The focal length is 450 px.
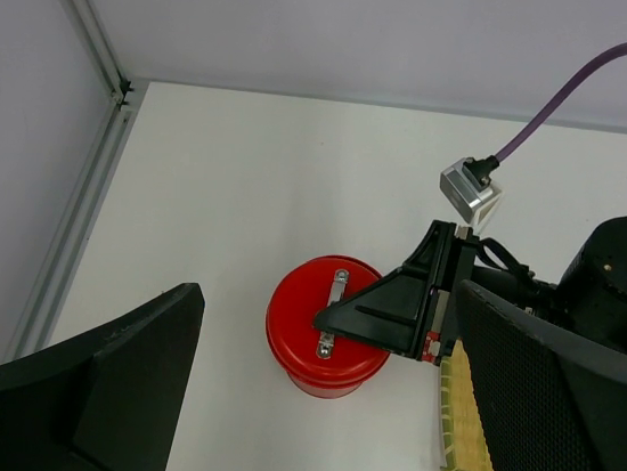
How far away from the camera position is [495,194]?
33.7cm

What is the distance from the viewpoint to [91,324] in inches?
20.92

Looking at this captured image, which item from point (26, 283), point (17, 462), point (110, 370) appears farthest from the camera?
point (26, 283)

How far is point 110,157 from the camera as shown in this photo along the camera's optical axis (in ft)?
2.179

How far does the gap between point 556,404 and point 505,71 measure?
66.8cm

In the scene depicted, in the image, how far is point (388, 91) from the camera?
0.704 m

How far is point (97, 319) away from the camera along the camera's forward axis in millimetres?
534

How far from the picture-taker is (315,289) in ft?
1.267

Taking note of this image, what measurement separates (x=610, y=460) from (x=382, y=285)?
263 millimetres

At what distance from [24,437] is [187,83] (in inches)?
29.02

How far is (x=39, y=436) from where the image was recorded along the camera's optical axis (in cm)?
6.8

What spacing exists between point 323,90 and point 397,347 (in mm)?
509

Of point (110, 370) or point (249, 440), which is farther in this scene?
point (249, 440)

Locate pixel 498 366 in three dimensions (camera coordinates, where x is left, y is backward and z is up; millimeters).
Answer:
(-47, -111, -33)

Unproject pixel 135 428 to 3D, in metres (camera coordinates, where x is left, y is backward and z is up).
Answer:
(0.040, -0.101, -0.044)

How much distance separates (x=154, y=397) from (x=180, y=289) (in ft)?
0.115

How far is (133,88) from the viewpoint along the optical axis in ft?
2.398

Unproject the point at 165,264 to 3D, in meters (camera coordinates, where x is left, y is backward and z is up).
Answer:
(0.188, -0.571, -0.036)

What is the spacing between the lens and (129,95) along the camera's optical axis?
72.6 cm

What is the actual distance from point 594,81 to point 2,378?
77.7 cm

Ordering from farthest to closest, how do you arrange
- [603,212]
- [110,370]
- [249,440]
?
[603,212] → [249,440] → [110,370]

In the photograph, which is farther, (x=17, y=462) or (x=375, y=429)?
(x=375, y=429)

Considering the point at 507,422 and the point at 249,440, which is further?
the point at 249,440
